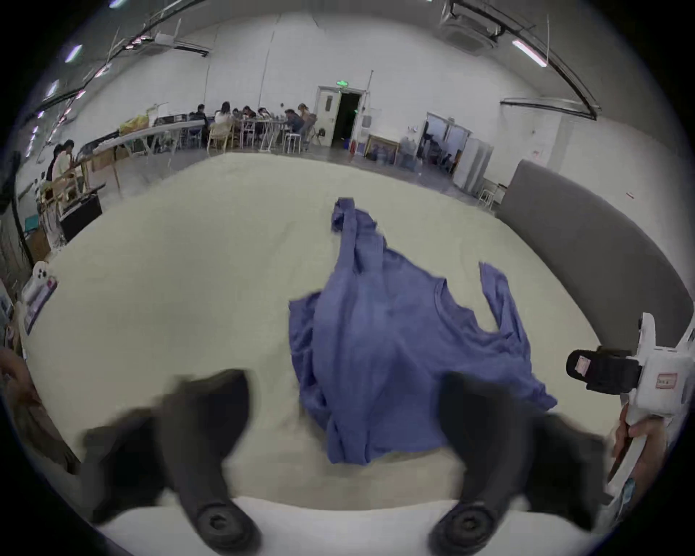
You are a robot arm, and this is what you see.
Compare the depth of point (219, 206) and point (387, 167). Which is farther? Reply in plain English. Measured from the camera, the farther of point (219, 206) and point (387, 167) is point (387, 167).
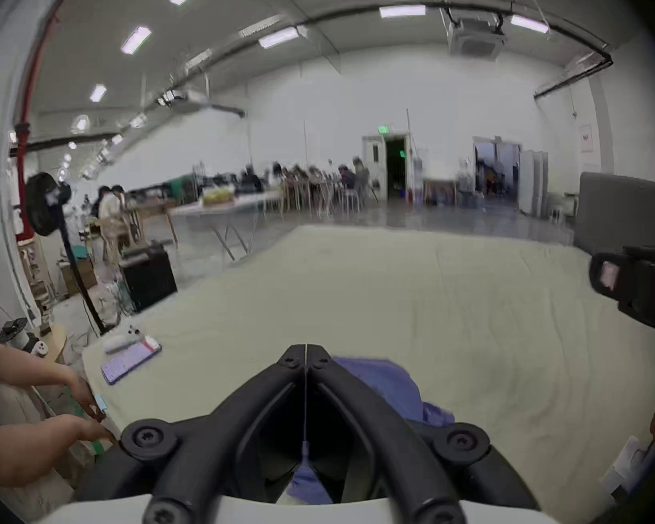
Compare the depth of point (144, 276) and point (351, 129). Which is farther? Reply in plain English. Measured from the camera, the farther of point (144, 276) and point (351, 129) is point (351, 129).
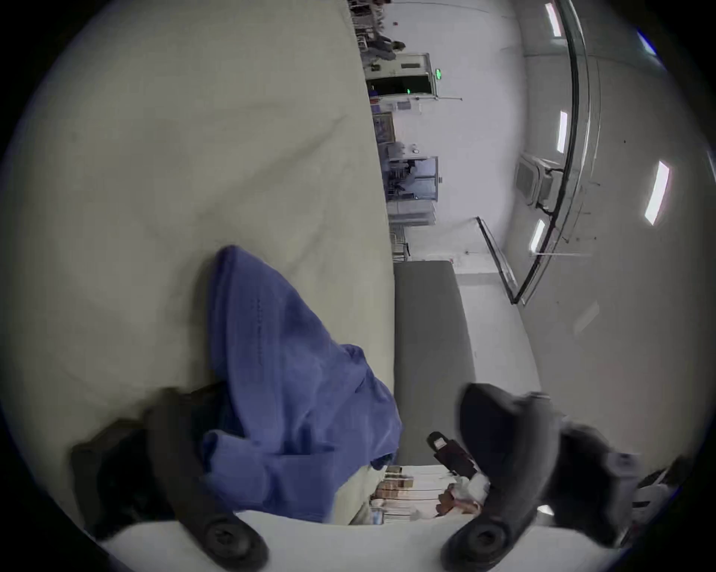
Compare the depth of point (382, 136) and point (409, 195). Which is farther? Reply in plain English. Measured from the camera, the farther of point (382, 136) and point (409, 195) is point (409, 195).
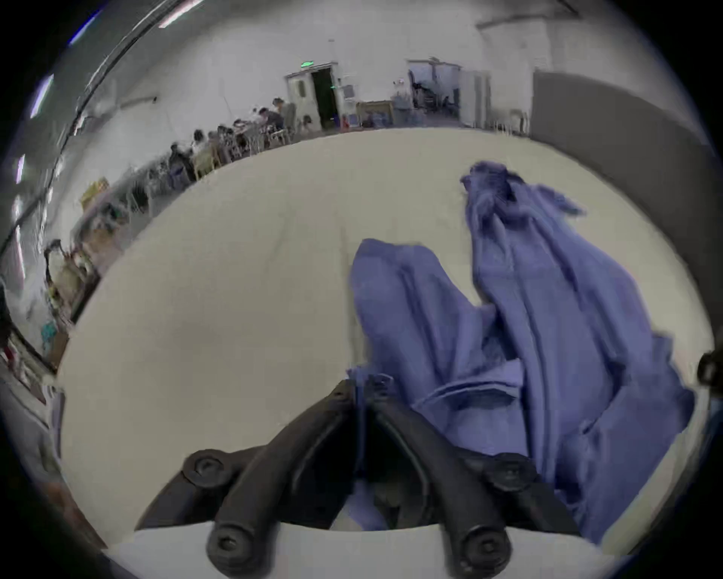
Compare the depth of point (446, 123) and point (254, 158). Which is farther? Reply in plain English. Measured from the camera, the farther of point (446, 123) and point (254, 158) is point (446, 123).
